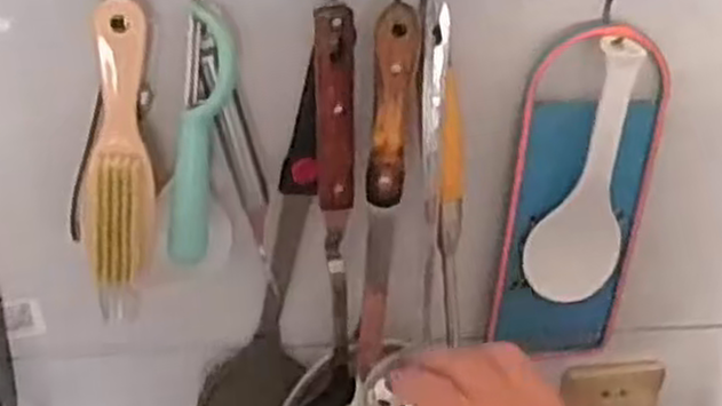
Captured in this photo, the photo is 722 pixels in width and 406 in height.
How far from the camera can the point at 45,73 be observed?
1.874 feet

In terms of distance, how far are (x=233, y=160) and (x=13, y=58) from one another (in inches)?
6.17

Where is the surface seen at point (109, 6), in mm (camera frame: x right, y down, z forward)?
(-139, -109, 484)

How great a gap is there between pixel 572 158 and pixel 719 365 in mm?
282

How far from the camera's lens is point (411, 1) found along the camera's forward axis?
0.521m

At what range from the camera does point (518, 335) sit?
654 mm

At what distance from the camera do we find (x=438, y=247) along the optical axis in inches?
22.47

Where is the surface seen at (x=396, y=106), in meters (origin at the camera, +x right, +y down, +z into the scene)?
(0.022, -0.058, 0.520)

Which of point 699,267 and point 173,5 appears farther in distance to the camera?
point 699,267

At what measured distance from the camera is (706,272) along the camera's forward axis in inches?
27.50

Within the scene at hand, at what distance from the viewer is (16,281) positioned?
0.609 metres

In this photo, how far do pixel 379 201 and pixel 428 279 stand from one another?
6.6cm

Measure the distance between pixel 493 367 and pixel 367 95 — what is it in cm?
17.7

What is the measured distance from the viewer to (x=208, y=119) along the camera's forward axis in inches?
20.10

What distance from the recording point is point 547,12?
0.541m

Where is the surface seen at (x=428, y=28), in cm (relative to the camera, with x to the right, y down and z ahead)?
(4.1, -10.6, 51.8)

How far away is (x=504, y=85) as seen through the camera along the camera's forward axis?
0.560m

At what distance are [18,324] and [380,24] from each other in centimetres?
32.7

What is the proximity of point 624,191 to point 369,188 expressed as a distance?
0.186 meters
